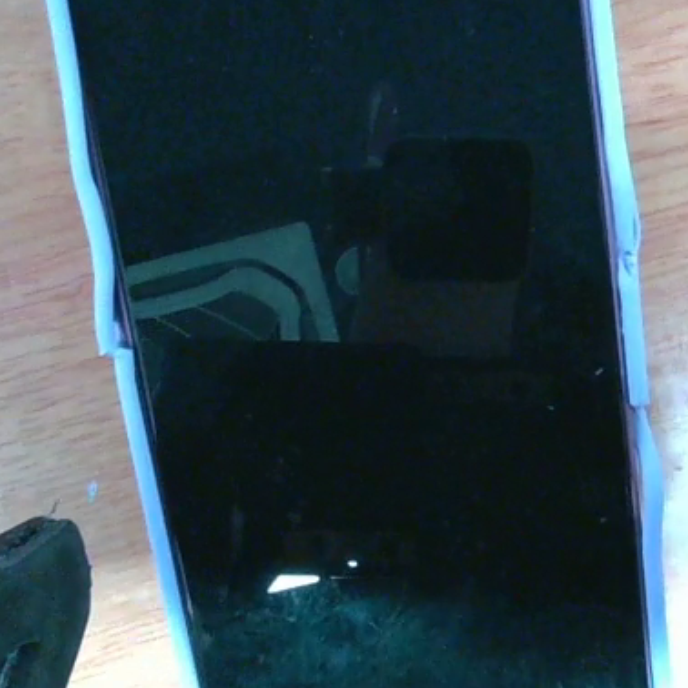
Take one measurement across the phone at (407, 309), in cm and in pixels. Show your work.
Real size ≈ 8.0 cm
Opposite edges: (100, 346), (638, 282)
Size in the image = √((638 - 100)² + (346 - 282)²) = 542 px
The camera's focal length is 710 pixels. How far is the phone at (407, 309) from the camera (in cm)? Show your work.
Depth = focal length × real size / size in the image = 710 × 8.0 / 542 = 10.5 cm
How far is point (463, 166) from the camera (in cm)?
10.2
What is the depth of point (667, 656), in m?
0.117
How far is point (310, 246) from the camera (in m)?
0.103
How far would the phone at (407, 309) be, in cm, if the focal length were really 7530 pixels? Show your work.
Depth = focal length × real size / size in the image = 7530 × 8.0 / 542 = 111.1 cm
